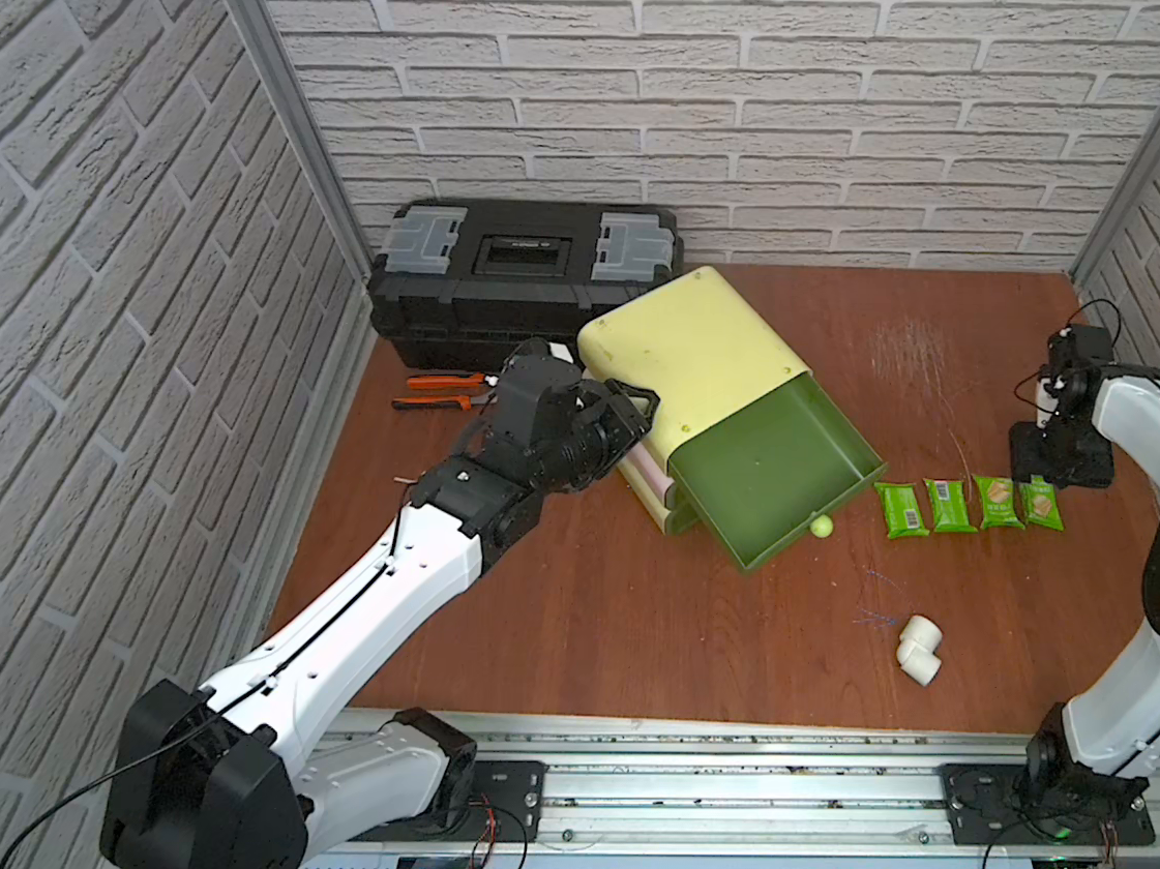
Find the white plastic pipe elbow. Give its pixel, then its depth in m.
(920, 639), 0.836 m
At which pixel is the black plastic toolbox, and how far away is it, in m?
(452, 285), 0.972 m
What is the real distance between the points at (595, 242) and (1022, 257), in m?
0.722
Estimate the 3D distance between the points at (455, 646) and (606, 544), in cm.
20.6
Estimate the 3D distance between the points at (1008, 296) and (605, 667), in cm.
85.8
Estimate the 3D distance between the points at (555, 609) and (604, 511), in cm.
13.6
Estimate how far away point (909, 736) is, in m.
0.819
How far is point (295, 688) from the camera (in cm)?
43.1
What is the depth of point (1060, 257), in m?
1.239
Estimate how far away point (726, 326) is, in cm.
86.5
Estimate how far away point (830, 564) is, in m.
0.923
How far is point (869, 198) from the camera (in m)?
1.164
